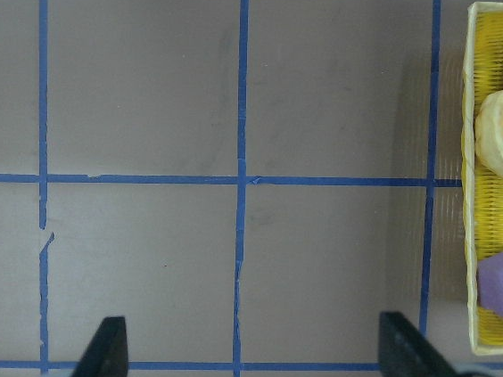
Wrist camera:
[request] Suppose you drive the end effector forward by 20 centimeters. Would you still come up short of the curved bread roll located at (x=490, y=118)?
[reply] Yes.
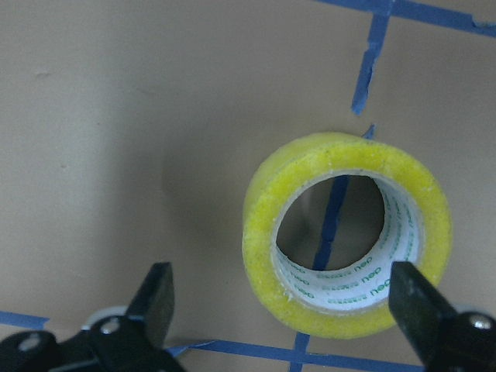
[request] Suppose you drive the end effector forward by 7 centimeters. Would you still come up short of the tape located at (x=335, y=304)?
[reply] No.
